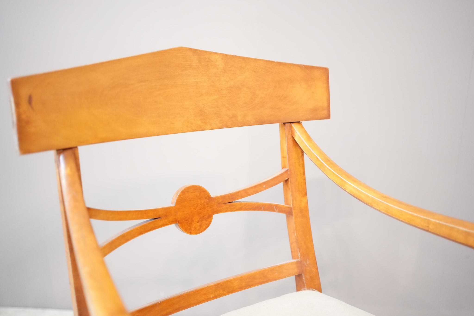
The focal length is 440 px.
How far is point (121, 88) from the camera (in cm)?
62.5
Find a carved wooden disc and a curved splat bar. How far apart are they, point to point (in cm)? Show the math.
Carved wooden disc: at (193, 209), depth ≈ 72.1 cm
Curved splat bar: at (188, 211), depth ≈ 71.7 cm
Offset across the image ≈ 0.9 cm
Depth offset = 72.1 - 71.7 = 0.4 cm
Total distance = √(offset across the image² + depth offset²) = √(0.9² + 0.4²) = 1.0 cm
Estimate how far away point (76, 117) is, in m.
0.592
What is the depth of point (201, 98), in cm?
69.9
